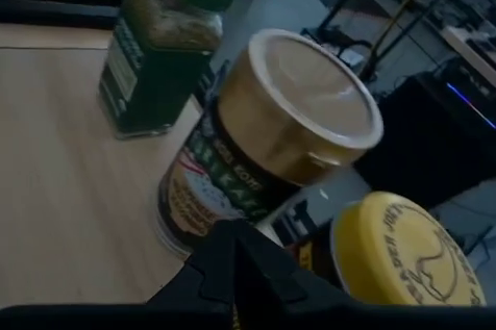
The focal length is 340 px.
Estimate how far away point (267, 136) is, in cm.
11.6
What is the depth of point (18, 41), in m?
0.23
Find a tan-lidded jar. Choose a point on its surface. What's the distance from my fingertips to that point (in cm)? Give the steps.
Where the fingertips would meet: pixel (231, 234), depth ≈ 10.9 cm
Tan-lidded jar: pixel (292, 123), depth ≈ 10.9 cm
Forward = object depth - fingertip depth = 10.9 - 10.9 = 0.0 cm
Right of the fingertips ≈ 1.9 cm
Down from the fingertips ≈ -3.6 cm
Straight-line distance = sqrt(forward^2 + right^2 + down^2) = sqrt(0.0^2 + 1.9^2 + (-3.6)^2) = 4.1 cm
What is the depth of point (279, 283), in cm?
6.5
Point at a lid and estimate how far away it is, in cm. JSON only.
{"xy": [400, 259], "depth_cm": 9.4}
